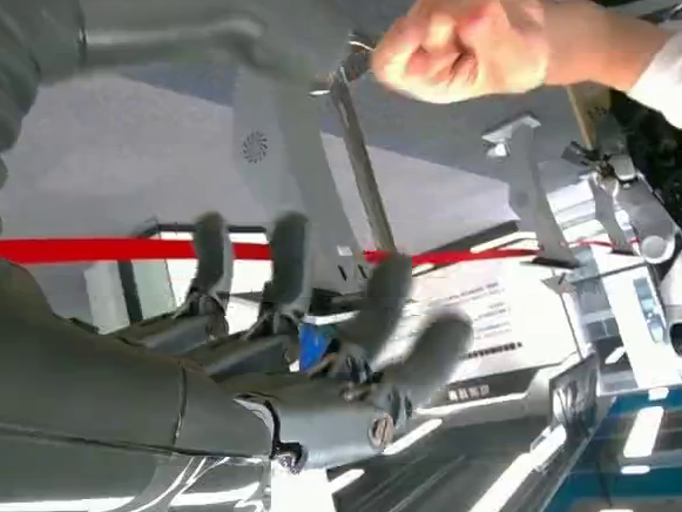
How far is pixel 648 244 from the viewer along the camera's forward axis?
4.884 feet

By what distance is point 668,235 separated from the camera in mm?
1474

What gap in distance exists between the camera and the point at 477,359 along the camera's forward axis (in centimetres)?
757.6

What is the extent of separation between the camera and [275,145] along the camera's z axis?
138.3 centimetres

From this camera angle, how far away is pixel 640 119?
1.655m

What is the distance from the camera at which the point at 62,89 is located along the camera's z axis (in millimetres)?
1827
